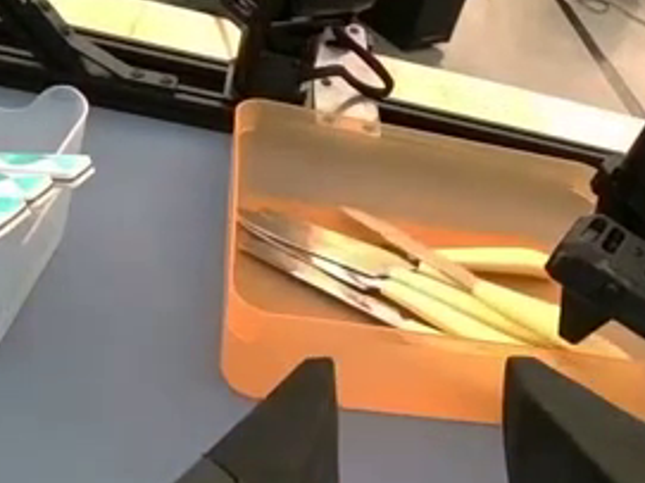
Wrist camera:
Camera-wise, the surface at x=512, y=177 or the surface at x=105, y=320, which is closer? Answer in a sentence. I'd say the surface at x=105, y=320.
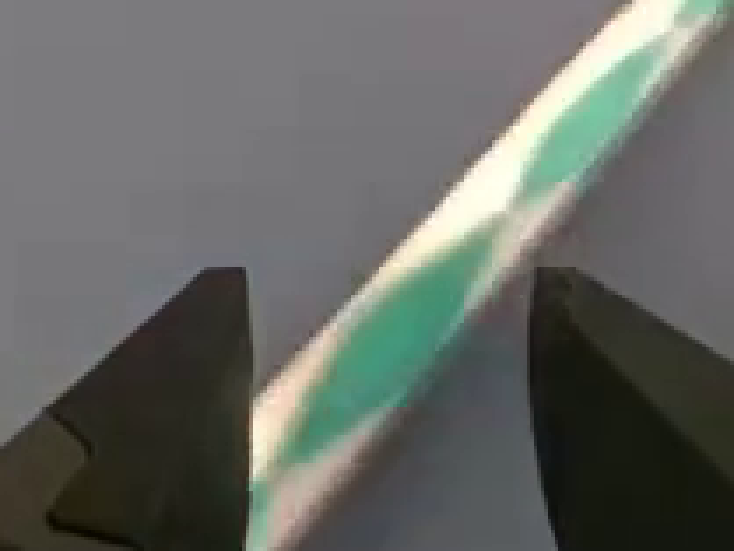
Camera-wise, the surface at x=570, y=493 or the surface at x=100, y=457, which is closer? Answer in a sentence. I'd say the surface at x=100, y=457.
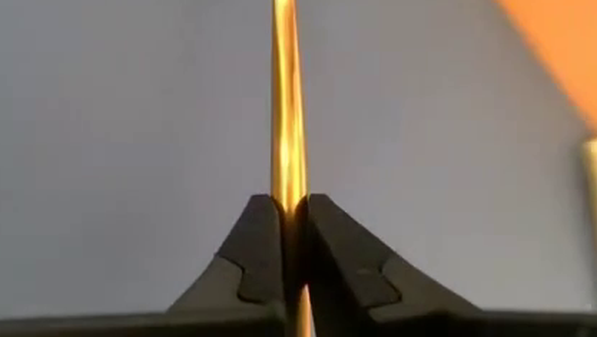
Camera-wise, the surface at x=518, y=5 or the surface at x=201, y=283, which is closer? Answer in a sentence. I'd say the surface at x=201, y=283.
